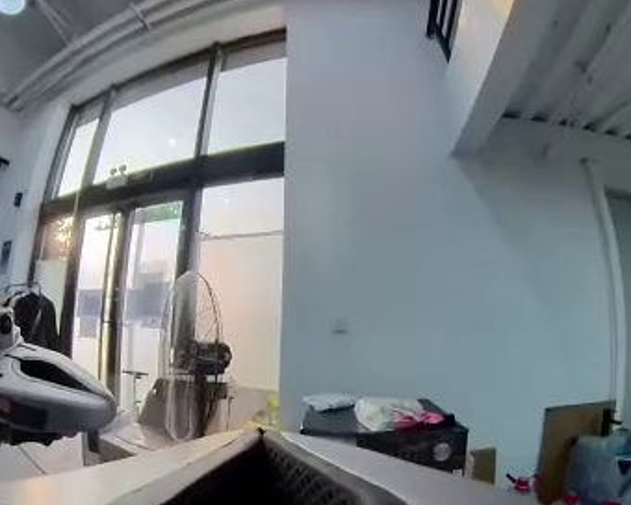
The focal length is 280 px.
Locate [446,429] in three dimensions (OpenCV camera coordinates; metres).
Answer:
(0.494, 0.610, 0.860)

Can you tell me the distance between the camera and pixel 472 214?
1.83 m

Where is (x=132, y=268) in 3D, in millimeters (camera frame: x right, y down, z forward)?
(-1799, 110, 2419)

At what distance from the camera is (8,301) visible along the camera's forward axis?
1.85 meters

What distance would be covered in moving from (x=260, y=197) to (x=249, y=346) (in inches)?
50.62

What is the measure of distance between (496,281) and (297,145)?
5.448ft

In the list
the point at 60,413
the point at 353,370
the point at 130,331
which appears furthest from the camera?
the point at 130,331

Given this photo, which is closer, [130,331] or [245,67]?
[130,331]

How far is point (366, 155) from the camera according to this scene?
6.647 ft

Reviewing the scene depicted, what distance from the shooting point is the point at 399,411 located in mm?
916

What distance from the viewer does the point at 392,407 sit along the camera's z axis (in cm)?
94.7

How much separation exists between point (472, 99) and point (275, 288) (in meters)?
1.85

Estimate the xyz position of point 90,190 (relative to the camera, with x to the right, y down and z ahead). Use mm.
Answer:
(-2640, -853, 2728)

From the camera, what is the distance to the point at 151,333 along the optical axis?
2201 millimetres

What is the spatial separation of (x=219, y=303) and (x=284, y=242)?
32.78 inches

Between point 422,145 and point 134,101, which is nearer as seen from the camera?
point 422,145

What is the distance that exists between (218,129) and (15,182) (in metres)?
3.36

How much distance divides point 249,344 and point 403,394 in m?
1.21

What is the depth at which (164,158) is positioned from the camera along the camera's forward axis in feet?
8.93

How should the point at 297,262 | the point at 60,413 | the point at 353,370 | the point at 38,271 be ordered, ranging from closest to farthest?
the point at 60,413 → the point at 353,370 → the point at 297,262 → the point at 38,271

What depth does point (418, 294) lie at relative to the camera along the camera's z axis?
1.73m

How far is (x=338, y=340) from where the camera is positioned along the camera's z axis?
1706mm

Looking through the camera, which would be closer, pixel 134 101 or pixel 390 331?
pixel 390 331
